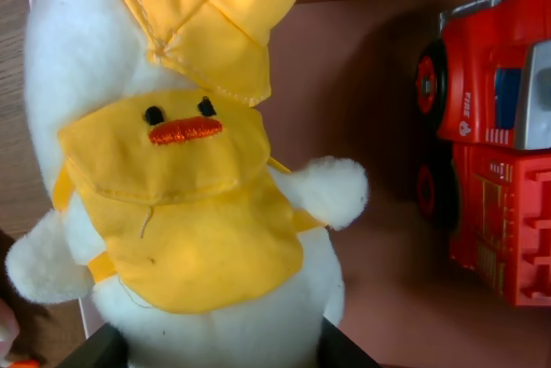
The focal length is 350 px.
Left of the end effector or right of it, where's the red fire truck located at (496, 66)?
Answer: right
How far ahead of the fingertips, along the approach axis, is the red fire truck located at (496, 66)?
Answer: 2.8 centimetres
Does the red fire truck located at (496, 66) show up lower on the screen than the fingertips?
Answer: no
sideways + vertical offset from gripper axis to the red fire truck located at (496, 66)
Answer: right 7.3 centimetres, then up 6.3 centimetres
